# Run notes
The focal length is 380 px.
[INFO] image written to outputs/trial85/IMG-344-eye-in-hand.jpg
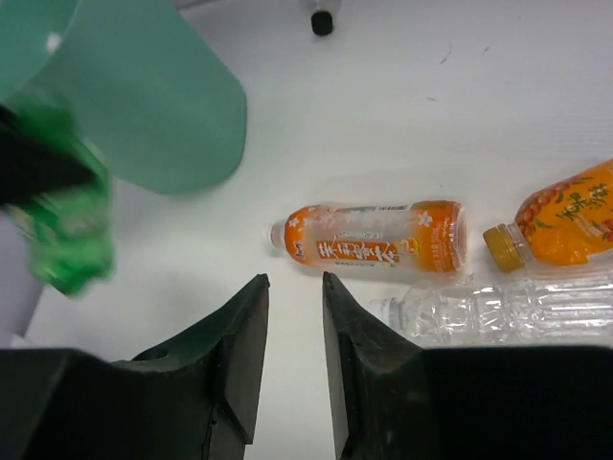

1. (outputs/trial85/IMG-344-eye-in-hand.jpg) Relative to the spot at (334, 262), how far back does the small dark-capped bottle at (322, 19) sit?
By about 13.3 cm.
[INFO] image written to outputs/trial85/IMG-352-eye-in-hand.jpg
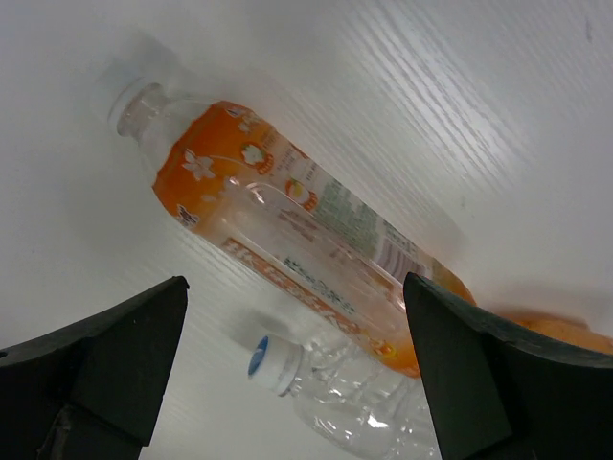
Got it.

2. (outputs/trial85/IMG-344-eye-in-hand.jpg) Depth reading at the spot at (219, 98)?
Close to 50.1 cm.
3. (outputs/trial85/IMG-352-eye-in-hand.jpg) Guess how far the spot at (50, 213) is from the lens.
Roughly 22.5 cm from the viewpoint.
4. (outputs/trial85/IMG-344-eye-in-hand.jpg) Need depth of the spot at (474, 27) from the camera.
Maybe 42.4 cm.
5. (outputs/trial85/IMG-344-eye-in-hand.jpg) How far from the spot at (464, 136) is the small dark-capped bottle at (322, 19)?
Looks like 26.9 cm.
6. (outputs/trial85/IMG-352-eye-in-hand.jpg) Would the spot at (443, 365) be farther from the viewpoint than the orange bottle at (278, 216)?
no
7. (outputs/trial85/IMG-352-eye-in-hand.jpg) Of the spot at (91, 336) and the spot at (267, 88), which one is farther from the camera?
Looks like the spot at (267, 88).
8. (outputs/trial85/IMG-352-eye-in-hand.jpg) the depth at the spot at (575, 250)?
Looks like 24.5 cm.
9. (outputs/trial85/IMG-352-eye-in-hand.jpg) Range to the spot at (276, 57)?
Looks like 19.7 cm.
